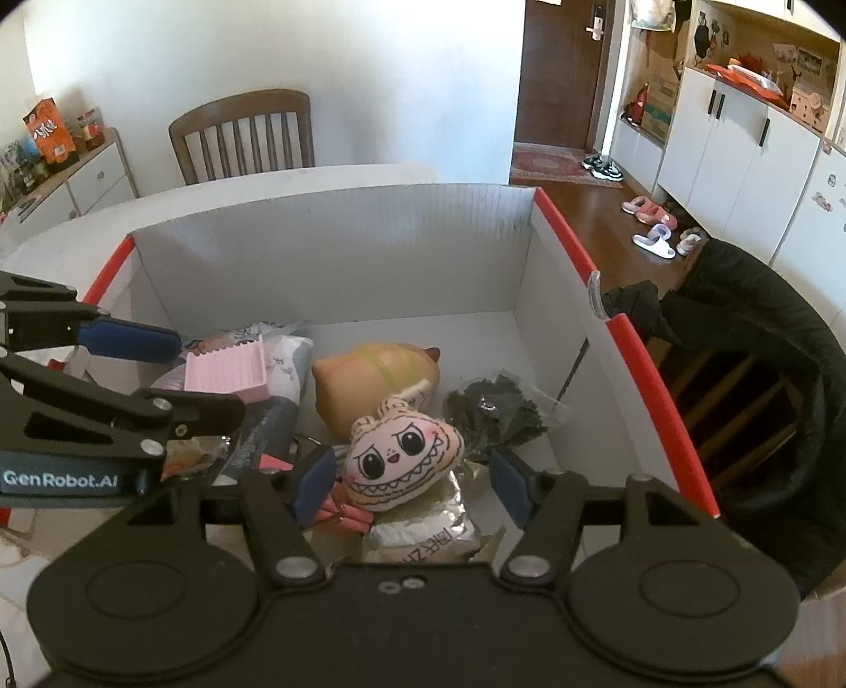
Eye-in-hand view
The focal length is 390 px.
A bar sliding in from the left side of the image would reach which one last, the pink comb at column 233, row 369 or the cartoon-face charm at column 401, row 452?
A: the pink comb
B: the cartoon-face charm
B

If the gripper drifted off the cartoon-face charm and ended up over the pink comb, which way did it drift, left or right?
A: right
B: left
B

